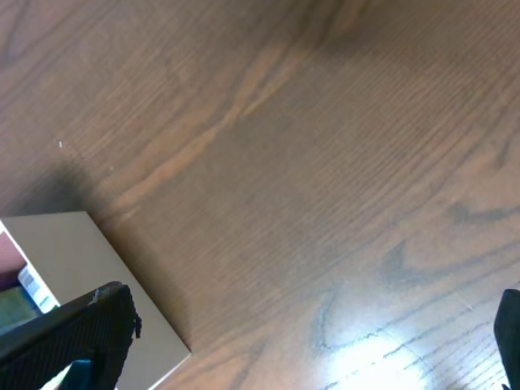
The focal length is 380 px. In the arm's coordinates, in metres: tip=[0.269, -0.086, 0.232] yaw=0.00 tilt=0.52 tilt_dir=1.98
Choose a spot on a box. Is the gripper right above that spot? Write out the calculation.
Box: at (53, 244)
Going straight down, the gripper lands at: (373, 231)
Gap right in the image ≈ -0.278 m
Gap up in the image ≈ -0.014 m
Image right, in the arm's axes = (cos(yaw), sin(yaw)) = (cos(0.00), sin(0.00)) = (1.000, 0.000)
Image up, in the arm's axes = (-sin(yaw), cos(yaw)) = (0.000, 1.000)
Move = gap right · image right + gap up · image up = -0.278 · (1.000, 0.000) + (-0.014) · (0.000, 1.000) = (-0.278, -0.014) m
New position = tip + move = (0.269, -0.086) + (-0.278, -0.014) = (-0.009, -0.100) m
Distance to move = √((-0.278)² + (-0.014)²) = 0.278 m
Lined up (within 0.02 m)? 0.278 ≥ 0.02, so no
